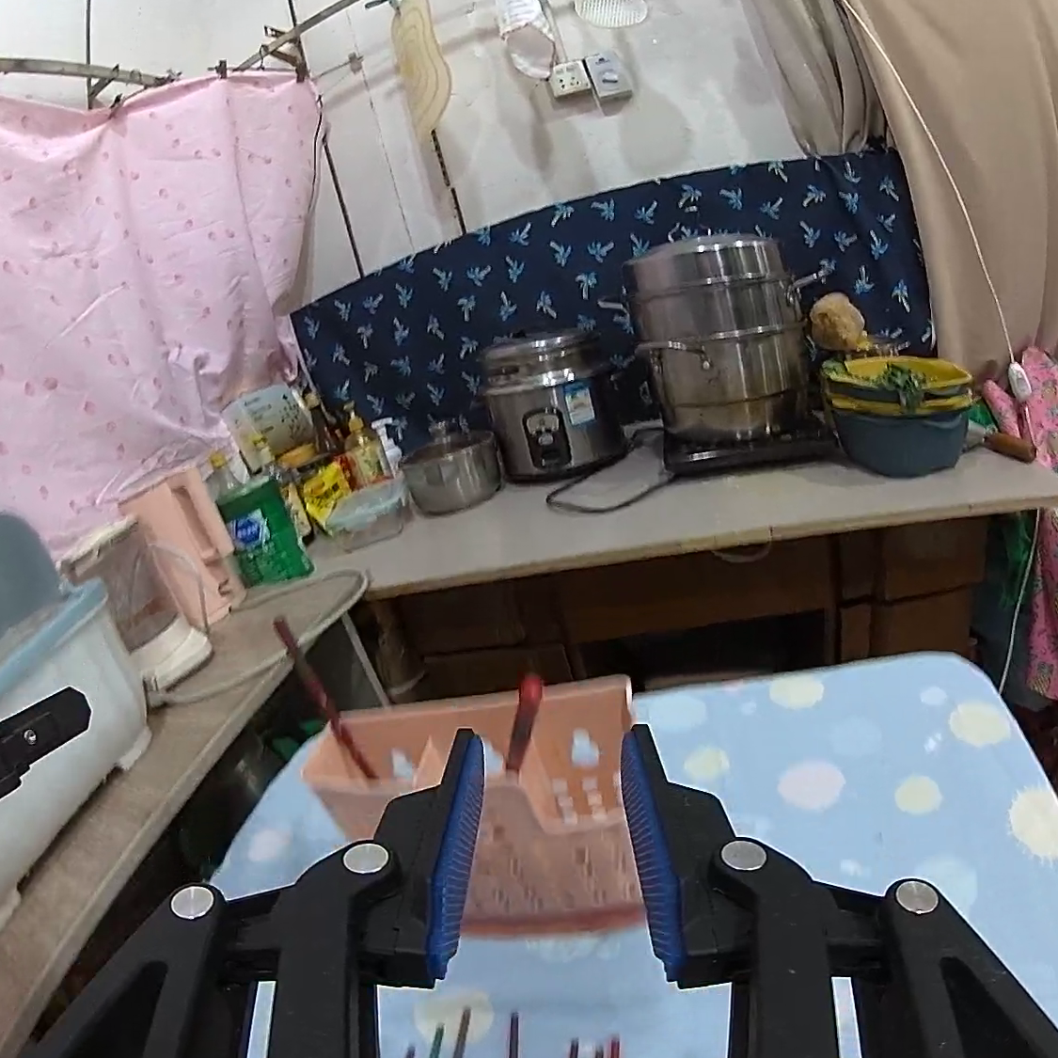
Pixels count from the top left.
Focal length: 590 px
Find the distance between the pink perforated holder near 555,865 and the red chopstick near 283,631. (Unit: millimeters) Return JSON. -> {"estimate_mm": 213}
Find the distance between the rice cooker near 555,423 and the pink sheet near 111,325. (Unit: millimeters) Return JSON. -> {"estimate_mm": 838}
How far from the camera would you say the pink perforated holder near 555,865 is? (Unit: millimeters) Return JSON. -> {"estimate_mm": 294}
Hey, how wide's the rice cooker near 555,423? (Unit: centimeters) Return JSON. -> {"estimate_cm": 22.1}
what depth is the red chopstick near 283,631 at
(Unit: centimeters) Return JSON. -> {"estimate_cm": 33.5}
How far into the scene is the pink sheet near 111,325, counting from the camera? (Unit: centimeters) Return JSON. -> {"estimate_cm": 71.7}
